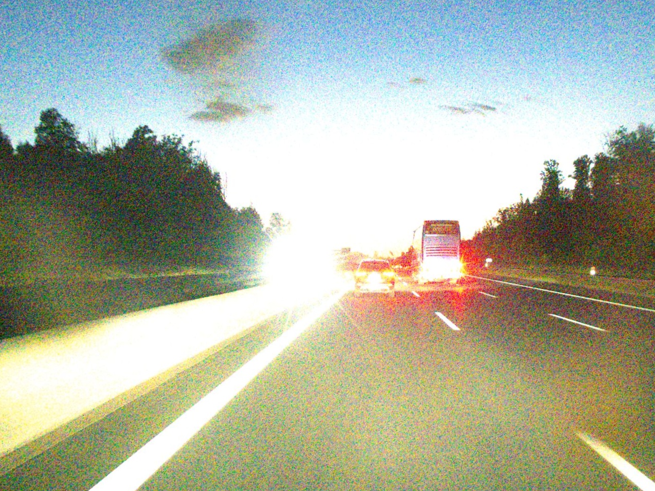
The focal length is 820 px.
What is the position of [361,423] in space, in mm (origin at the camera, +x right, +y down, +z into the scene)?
(325, 1624, 7790)

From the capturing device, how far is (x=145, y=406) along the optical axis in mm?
8586

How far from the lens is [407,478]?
5.72 metres

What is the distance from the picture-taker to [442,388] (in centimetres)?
977

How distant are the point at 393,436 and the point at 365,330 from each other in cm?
1107

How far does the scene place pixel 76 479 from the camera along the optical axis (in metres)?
5.70

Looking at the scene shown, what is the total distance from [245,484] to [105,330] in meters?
4.29

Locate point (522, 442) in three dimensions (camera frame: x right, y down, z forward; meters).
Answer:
(1.66, 1.60, 6.82)

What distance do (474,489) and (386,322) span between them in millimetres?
14650

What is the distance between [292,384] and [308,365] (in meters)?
1.83

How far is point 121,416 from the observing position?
8048 mm

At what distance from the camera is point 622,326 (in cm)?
1924

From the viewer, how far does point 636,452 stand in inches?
250

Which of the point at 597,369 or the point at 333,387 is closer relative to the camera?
the point at 333,387

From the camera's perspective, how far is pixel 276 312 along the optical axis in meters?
23.9

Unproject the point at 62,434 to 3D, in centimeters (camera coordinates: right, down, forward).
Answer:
(-229, 156, 725)

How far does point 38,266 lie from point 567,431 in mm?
58447

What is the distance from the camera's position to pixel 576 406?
8.56 meters

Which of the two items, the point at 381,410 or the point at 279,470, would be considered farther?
the point at 381,410

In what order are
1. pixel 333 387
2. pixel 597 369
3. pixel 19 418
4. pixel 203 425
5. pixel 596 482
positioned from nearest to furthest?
pixel 596 482, pixel 19 418, pixel 203 425, pixel 333 387, pixel 597 369

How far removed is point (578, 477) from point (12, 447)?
434 centimetres

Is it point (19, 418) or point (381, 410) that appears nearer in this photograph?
point (19, 418)

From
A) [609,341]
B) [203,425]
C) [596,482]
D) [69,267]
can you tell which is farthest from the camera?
[69,267]
